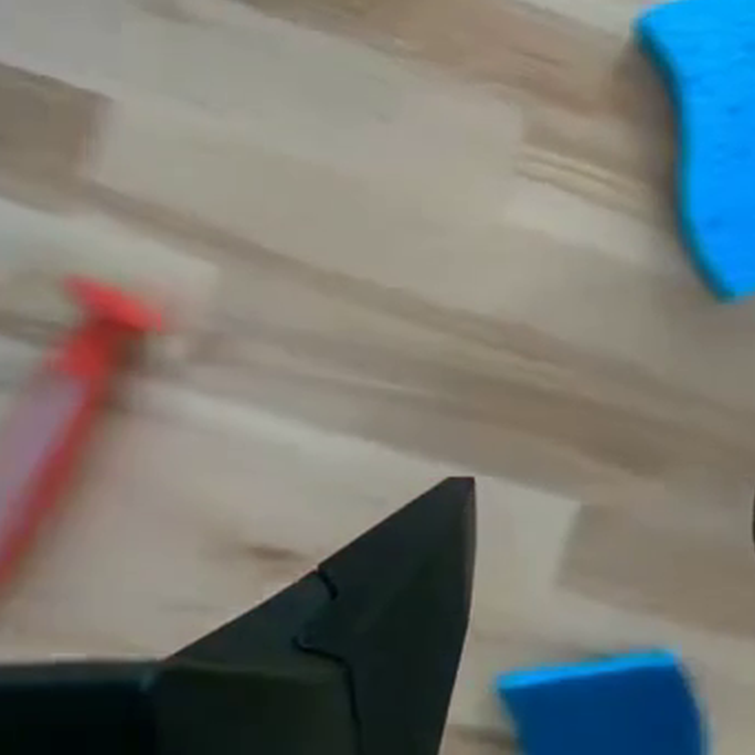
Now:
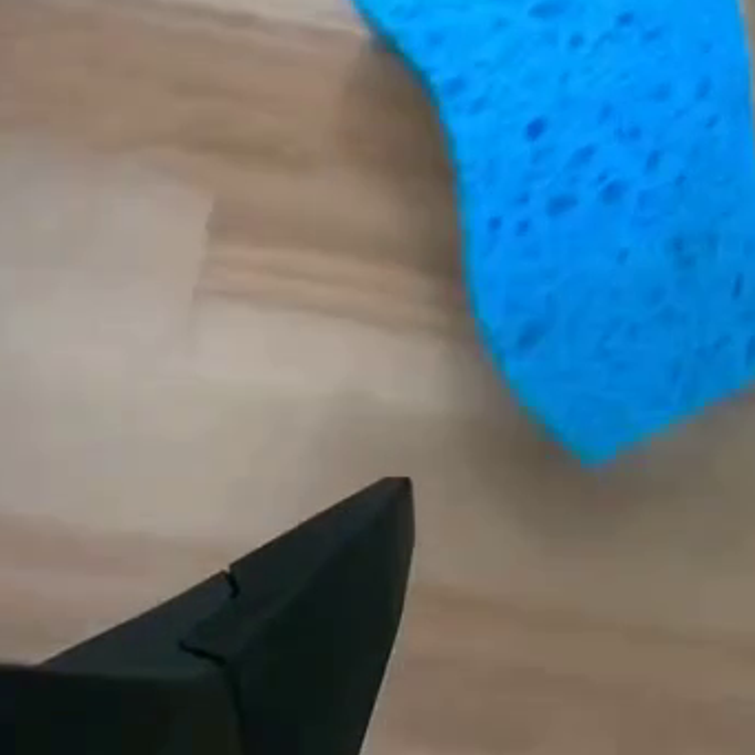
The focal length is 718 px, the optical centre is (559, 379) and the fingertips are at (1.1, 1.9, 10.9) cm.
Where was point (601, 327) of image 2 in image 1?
[754, 224]
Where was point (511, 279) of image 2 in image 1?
[709, 189]
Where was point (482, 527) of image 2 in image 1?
[657, 336]
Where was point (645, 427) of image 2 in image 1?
out of view
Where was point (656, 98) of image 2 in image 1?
out of view
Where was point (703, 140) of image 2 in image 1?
out of view
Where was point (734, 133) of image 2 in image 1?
out of view
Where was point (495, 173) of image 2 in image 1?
[709, 131]
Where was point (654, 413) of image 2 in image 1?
out of view
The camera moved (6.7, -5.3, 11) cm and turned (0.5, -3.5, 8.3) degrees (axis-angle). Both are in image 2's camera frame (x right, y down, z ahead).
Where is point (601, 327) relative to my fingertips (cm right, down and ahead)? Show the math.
In image 1: (754, 224)
Lens distortion: small
Without the rotation = (754, 224) rotated by (-0.5, 3.5, -8.3) degrees = (777, 198)
Shift in x = 777 - 601 = 176 px
Pixels from centre = 777 - 559 = 218 px
Depth = (focal length * move right - pixels from centre * move ahead) / shift = (718 * 6.7 - 218 * 11) / 176 = (4810.6 - 2398) / 176 = 2412.6 / 176 = 13.7 cm
Right of the camera = (x - centre x) * depth / focal length = (601 - 559) * 13.7 / 718 = 0.8 cm
Down from the camera = (y - centre y) * depth / focal length = (327 - 379) * 13.7 / 718 = -1.0 cm
From the fingertips = (right, down, depth) - fingertips = (0.8, -1.0, 13.7) - (1.1, 1.9, 10.9) = (-0.3, -2.9, 2.8) cm
If I closed now, would that point be between the fingertips? no
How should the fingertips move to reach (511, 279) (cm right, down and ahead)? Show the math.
In image 1: (709, 189)
Lens distortion: small
Without the rotation = (709, 189) rotated by (-0.5, 3.5, -8.3) degrees = (726, 170)
Shift in x = 726 - 511 = 215 px
Pixels from centre = 726 - 559 = 167 px
Depth = (focal length * move right - pixels from centre * move ahead) / shift = (718 * 6.7 - 167 * 11) / 215 = (4810.6 - 1837) / 215 = 2973.6 / 215 = 13.8 cm
Right of the camera = (x - centre x) * depth / focal length = (511 - 559) * 13.8 / 718 = -0.9 cm
Down from the camera = (y - centre y) * depth / focal length = (279 - 379) * 13.8 / 718 = -1.9 cm
From the fingertips = (right, down, depth) - fingertips = (-0.9, -1.9, 13.8) - (1.1, 1.9, 10.9) = (-2.0, -3.8, 2.9) cm
If I closed now, would that point be between the fingertips? no
